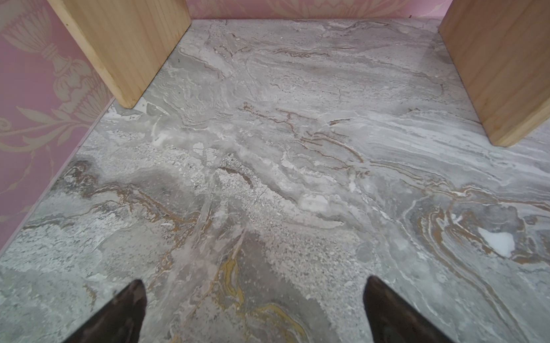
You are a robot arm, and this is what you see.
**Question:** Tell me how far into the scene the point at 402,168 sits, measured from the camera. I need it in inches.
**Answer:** 8.2 inches

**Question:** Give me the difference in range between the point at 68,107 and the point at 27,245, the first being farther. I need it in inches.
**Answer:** 3.8 inches

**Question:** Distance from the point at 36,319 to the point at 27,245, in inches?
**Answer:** 2.4 inches

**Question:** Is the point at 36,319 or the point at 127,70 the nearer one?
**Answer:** the point at 36,319

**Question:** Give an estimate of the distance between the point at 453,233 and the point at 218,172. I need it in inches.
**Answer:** 7.6 inches

